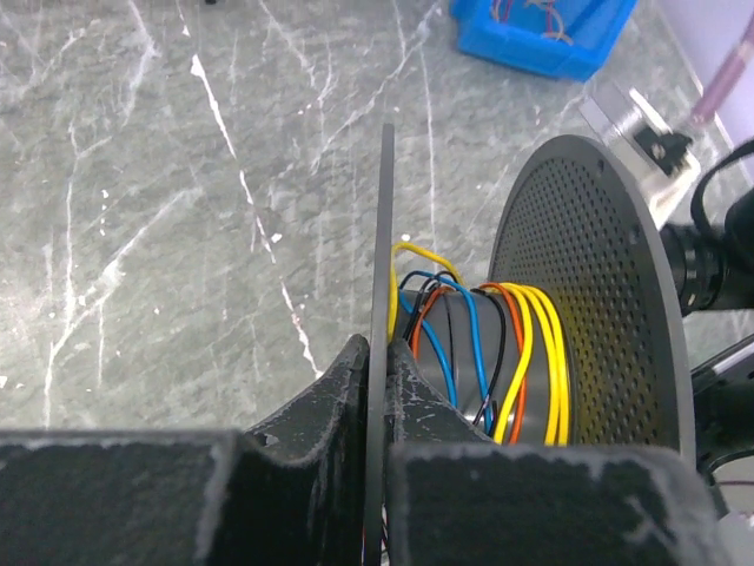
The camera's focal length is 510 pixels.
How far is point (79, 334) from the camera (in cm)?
34.8
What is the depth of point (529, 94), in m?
0.551
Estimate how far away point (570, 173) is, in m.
0.183
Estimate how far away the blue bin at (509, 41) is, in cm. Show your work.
Physical size ≈ 15.8 cm
Opposite edges: (458, 40), (615, 40)
Size in pixels = 615 - 458 = 157 px
Depth = focal length × physical size / size in pixels = 510 × 15.8 / 157 = 51.3 cm
